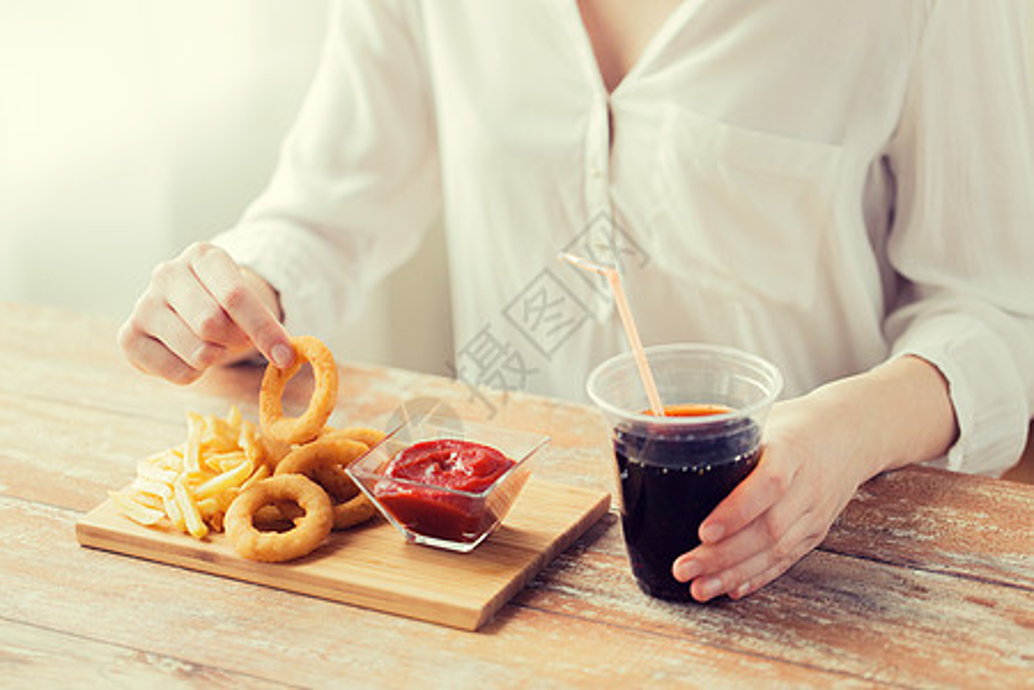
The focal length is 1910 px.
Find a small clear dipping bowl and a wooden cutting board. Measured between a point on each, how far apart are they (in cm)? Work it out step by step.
Small clear dipping bowl: pixel (444, 502), depth ≈ 98.6 cm
Wooden cutting board: pixel (384, 560), depth ≈ 100.1 cm
Offset in the image plane ≈ 4.5 cm
Depth offset = 100.1 - 98.6 = 1.5 cm
Total distance = √(offset in the image plane² + depth offset²) = √(4.5² + 1.5²) = 4.7 cm
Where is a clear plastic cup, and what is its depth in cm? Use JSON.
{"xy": [681, 447], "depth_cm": 93.4}
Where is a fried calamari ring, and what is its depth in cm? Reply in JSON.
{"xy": [279, 539], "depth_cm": 99.6}
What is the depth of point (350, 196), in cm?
140.0
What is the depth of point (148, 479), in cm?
108.0
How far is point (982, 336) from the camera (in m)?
1.164
